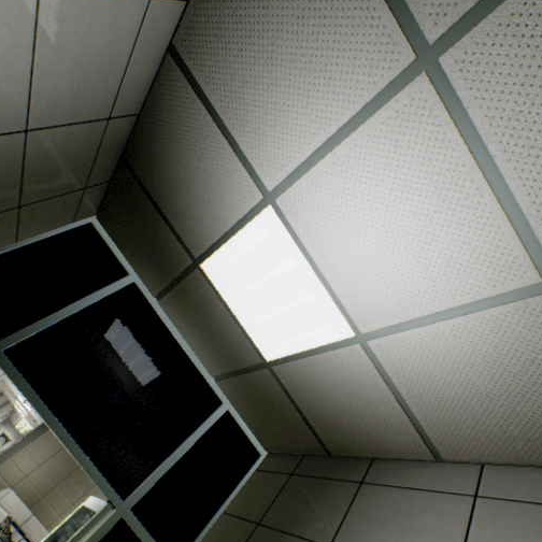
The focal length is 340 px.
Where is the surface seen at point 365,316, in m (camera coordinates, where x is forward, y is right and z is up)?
(1.98, 0.55, -0.27)

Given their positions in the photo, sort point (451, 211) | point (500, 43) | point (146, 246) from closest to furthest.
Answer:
point (500, 43), point (451, 211), point (146, 246)

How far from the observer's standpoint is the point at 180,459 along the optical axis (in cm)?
306

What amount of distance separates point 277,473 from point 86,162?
120 inches

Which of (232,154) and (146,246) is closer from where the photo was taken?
(232,154)

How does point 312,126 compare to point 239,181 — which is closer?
point 312,126

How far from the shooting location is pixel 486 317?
1.56 m

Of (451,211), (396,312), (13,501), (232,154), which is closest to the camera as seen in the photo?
(451,211)

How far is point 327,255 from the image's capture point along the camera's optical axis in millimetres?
1961

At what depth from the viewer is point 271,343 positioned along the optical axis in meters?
2.64

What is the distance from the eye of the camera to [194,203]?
2.47 metres

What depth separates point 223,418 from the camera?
11.3 feet

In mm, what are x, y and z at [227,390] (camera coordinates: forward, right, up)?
(3439, -442, -1232)

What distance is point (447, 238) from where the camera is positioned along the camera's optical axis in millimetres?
1521

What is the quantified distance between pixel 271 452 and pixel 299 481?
70 centimetres

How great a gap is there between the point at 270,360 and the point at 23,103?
2.19 m

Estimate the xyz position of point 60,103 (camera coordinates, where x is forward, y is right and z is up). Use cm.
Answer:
(192, -110, 87)

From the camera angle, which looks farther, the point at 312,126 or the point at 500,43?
the point at 312,126

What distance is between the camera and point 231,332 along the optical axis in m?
2.91

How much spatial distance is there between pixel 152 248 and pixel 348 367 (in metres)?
1.96

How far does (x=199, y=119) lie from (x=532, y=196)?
1.73 meters

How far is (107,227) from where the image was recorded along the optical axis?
11.2 ft

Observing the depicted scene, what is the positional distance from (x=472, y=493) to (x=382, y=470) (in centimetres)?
67
